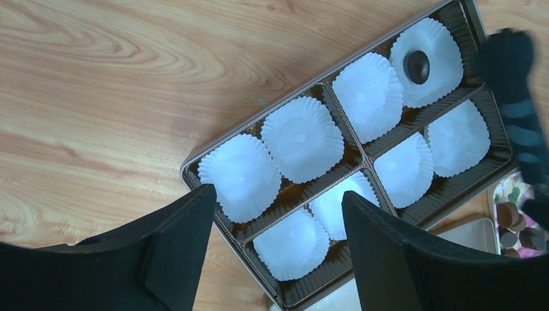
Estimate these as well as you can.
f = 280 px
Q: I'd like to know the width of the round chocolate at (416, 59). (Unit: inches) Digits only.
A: 1.1
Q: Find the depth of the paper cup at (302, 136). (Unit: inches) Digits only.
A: 12.3
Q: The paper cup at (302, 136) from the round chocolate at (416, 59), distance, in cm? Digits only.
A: 15.0
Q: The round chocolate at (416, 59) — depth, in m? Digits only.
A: 0.303
